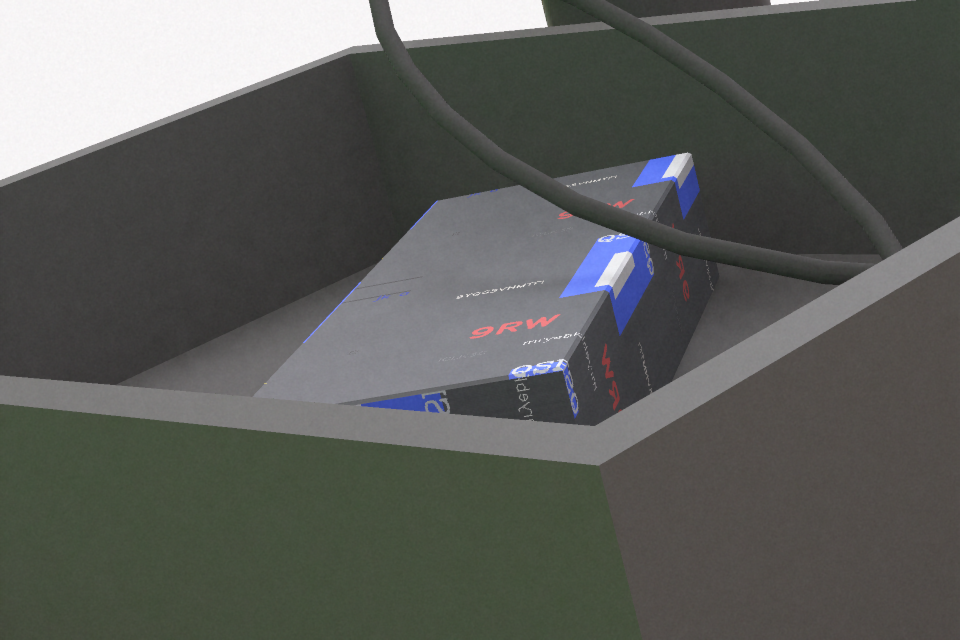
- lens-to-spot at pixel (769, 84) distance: 25.7in.
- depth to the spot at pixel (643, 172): 25.3in.
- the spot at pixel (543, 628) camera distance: 13.3in.
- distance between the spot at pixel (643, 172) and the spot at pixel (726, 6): 6.3in.
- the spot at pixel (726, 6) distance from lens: 30.8in.
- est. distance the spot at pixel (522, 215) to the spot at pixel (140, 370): 6.4in.
